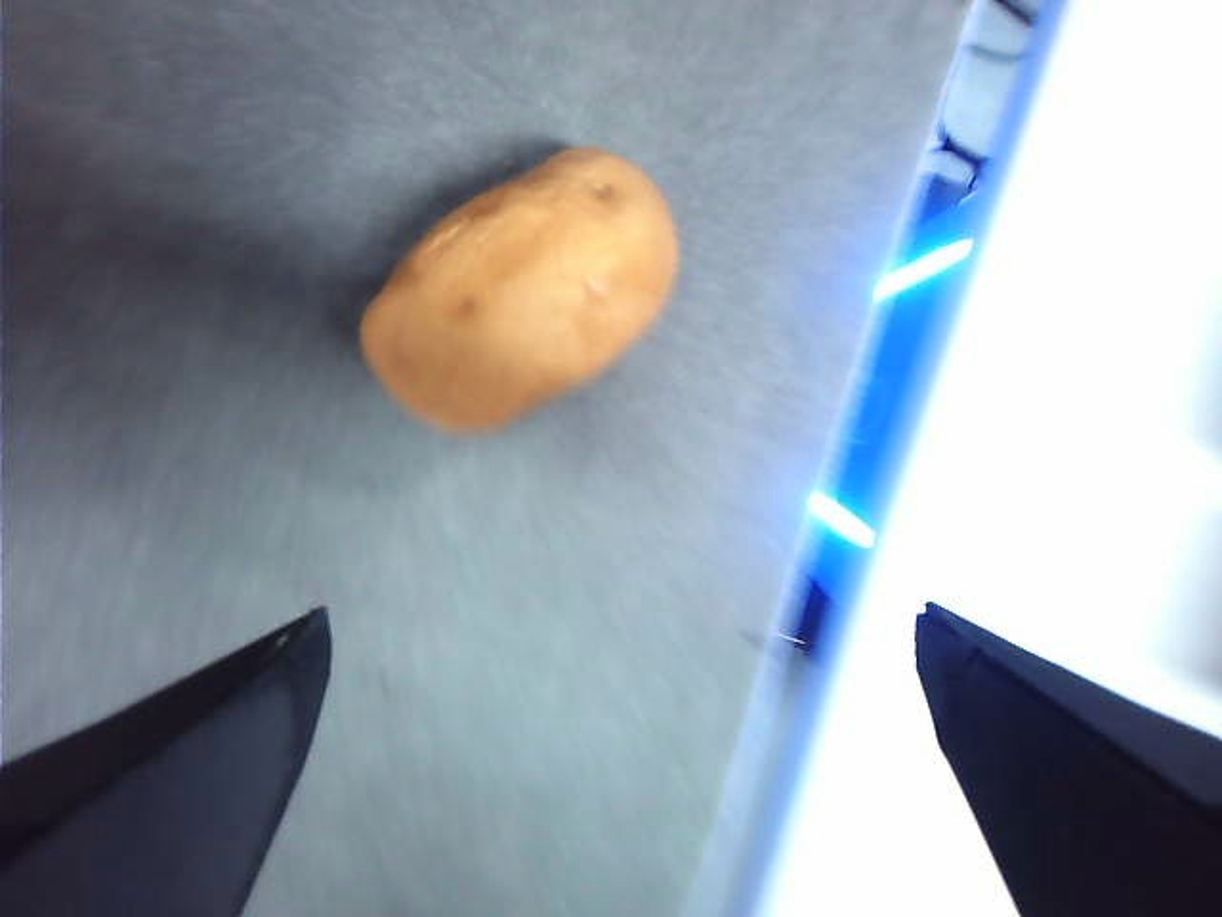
Need to know how long the potato at x=537, y=281 is before moving on. (Unit: cm) Answer: Tip to tip, the potato at x=537, y=281 measures about 9.4cm.
Ignore everything else; how wide is the potato at x=537, y=281? (Unit: cm) Answer: The width across the potato at x=537, y=281 works out to 5.8cm.
From where this photo was taken, how far away is the potato at x=537, y=281? (Unit: cm) Answer: In camera coordinates, the potato at x=537, y=281 has a depth of 22.7cm.
